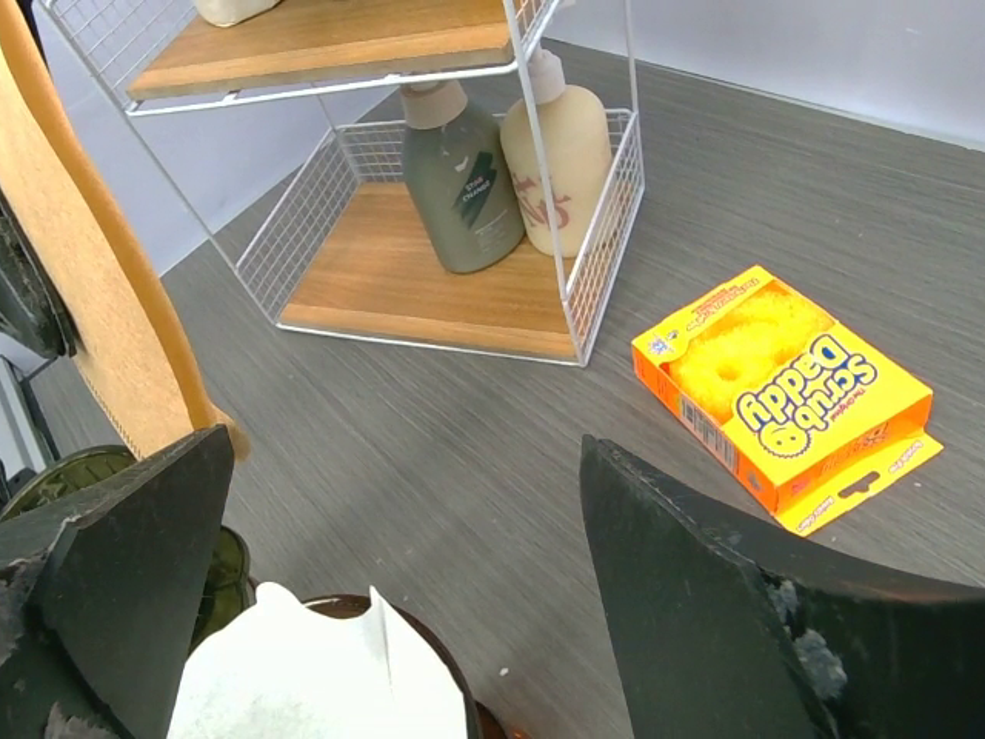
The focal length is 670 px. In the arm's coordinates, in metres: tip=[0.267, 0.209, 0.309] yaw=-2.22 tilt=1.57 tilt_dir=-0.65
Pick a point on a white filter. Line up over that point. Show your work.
White filter: at (314, 676)
Going straight down, the gripper lands at: (582, 725)
Error right in the picture: about -0.058 m
Error up in the picture: about -0.024 m (measured in the arm's xy plane; from this camera angle, the point appears above the landing spot)
Picture right, in the arm's axes = (cos(yaw), sin(yaw)) = (cos(-2.22), sin(-2.22)) = (-0.605, -0.797)
Picture up, in the arm's axes = (-sin(yaw), cos(yaw)) = (0.797, -0.605)
Move = error right * picture right + error up * picture up = -0.058 * (-0.605, -0.797) + (-0.024) * (0.797, -0.605) = (0.016, 0.061) m
Target = tip + move = (0.267, 0.209) + (0.016, 0.061) = (0.283, 0.270) m
Length of the move = sqrt(0.016^2 + 0.061^2) = 0.063 m
Lined up to begin with (within 0.02 m)? 0.063 >= 0.02, so no
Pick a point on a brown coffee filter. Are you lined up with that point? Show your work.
Brown coffee filter: at (91, 293)
Going straight down, the gripper lands at: (582, 725)
Error right in the picture: about -0.062 m
Error up in the picture: about 0.028 m
Picture right, in the arm's axes = (cos(yaw), sin(yaw)) = (cos(-2.22), sin(-2.22)) = (-0.605, -0.797)
Picture up, in the arm's axes = (-sin(yaw), cos(yaw)) = (0.797, -0.605)
Move = error right * picture right + error up * picture up = -0.062 * (-0.605, -0.797) + 0.028 * (0.797, -0.605) = (0.060, 0.032) m
Target = tip + move = (0.267, 0.209) + (0.060, 0.032) = (0.327, 0.241) m
Length of the move = sqrt(0.060^2 + 0.032^2) = 0.068 m
Lined up (within 0.02 m)? 0.068 >= 0.02, so no
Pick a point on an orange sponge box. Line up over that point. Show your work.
Orange sponge box: at (784, 384)
Going straight down, the gripper lands at: (582, 725)
Error right in the picture: about 0.152 m
Error up in the picture: about 0.163 m
Picture right, in the arm's axes = (cos(yaw), sin(yaw)) = (cos(-2.22), sin(-2.22)) = (-0.605, -0.797)
Picture up, in the arm's axes = (-sin(yaw), cos(yaw)) = (0.797, -0.605)
Move = error right * picture right + error up * picture up = 0.152 * (-0.605, -0.797) + 0.163 * (0.797, -0.605) = (0.038, -0.220) m
Target = tip + move = (0.267, 0.209) + (0.038, -0.220) = (0.305, -0.011) m
Length of the move = sqrt(0.038^2 + (-0.220)^2) = 0.223 m
Lined up to begin with (within 0.02 m)? 0.223 >= 0.02, so no
